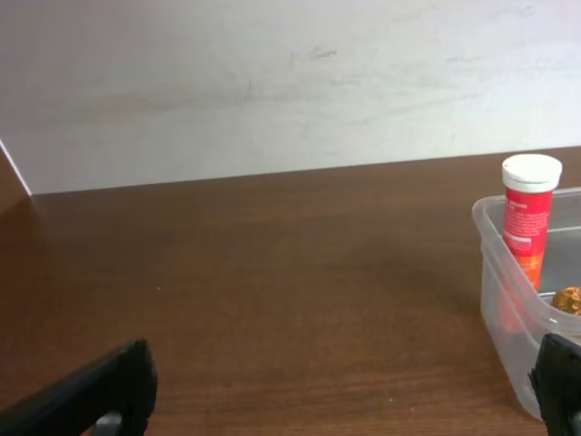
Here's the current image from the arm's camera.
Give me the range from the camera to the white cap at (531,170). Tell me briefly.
From the lens, the white cap at (531,170) is about 24.2 centimeters away.
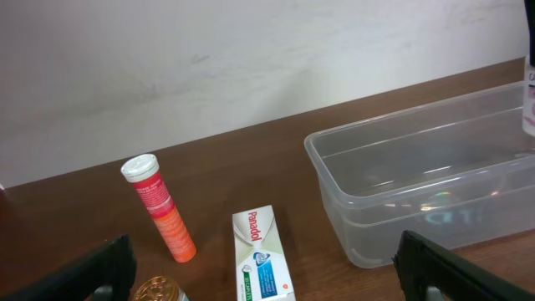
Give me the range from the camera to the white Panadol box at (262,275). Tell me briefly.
From the lens, the white Panadol box at (262,275) is about 25.5 centimeters away.
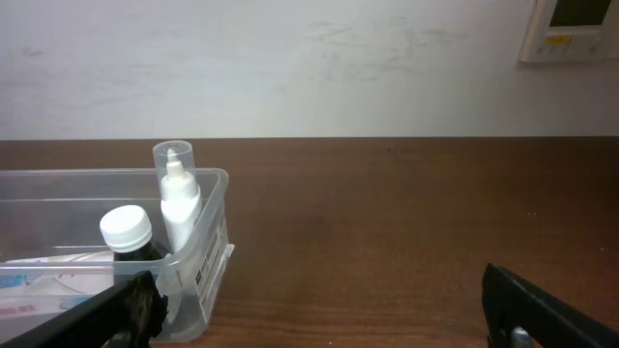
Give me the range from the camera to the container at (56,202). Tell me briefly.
From the lens, the container at (56,202) is about 33.8 centimeters away.
